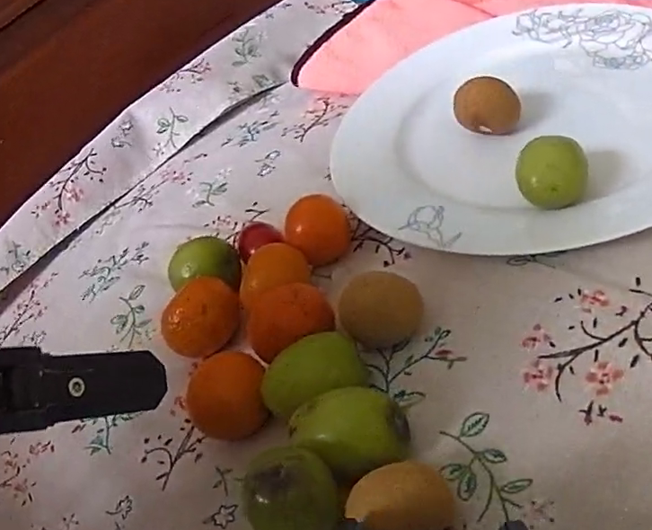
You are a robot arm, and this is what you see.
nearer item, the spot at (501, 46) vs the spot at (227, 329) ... The spot at (227, 329).
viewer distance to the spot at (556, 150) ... 23.8 cm.
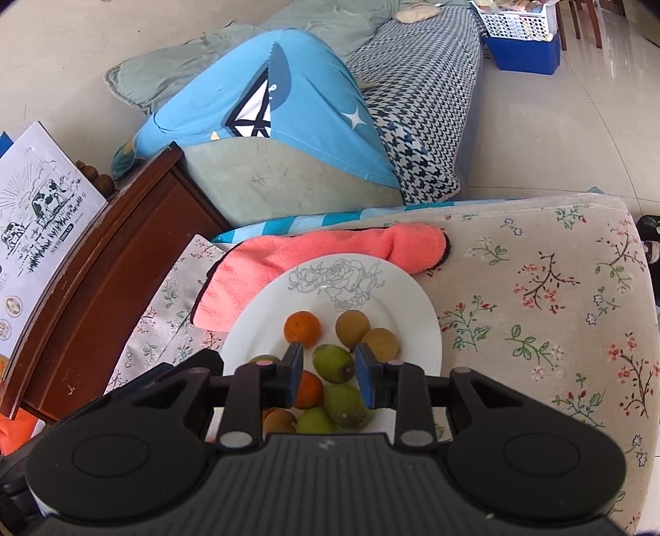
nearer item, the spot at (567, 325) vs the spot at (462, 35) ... The spot at (567, 325).
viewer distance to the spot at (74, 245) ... 34.2 cm.
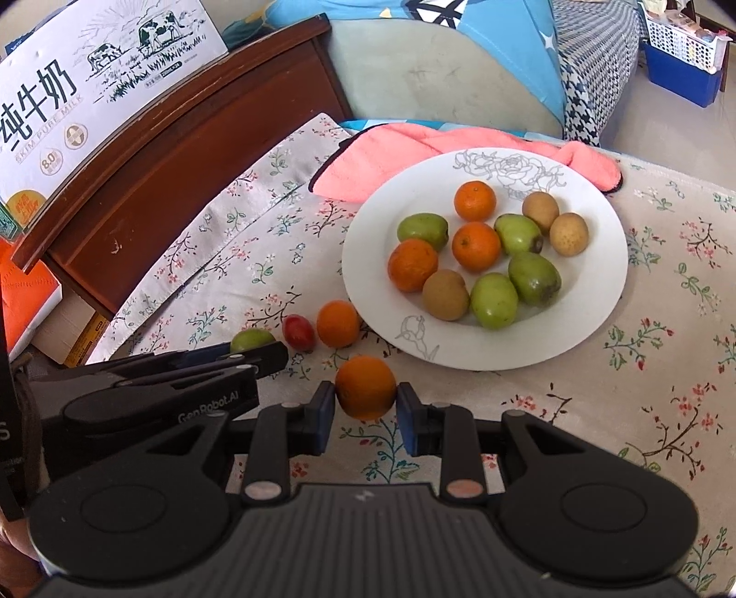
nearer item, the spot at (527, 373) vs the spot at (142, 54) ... The spot at (527, 373).
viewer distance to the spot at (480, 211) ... 22.7 cm.
